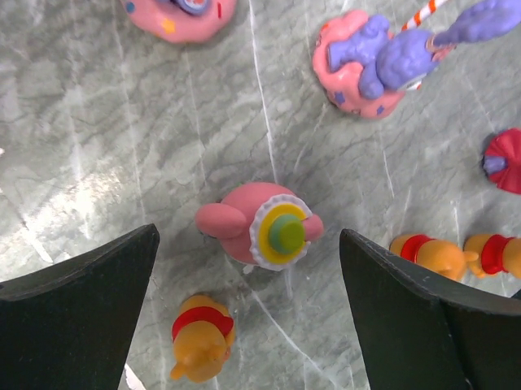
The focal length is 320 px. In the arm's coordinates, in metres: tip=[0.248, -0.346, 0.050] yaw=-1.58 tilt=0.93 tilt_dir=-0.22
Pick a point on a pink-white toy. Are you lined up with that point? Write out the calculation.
Pink-white toy: pixel (264, 227)
Where the gripper would land if it went straight down: (246, 234)
Offset right in the picture ≈ 0.003 m
Offset up in the picture ≈ 0.005 m
Picture right, in the arm's axes = (cos(yaw), sin(yaw)) = (cos(-1.58), sin(-1.58)) = (-0.009, -1.000)
Picture up, in the arm's axes = (-sin(yaw), cos(yaw)) = (1.000, -0.009)
Move = offset right · picture right + offset up · picture up = 0.003 · (-0.009, -1.000) + 0.005 · (1.000, -0.009) = (0.005, -0.003) m
Target = tip + move = (0.248, -0.346) + (0.005, -0.003) = (0.253, -0.349) m
Distance to move = √(0.005² + (-0.003)²) = 0.006 m
Lined up (within 0.02 m)? 0.006 < 0.02, so yes
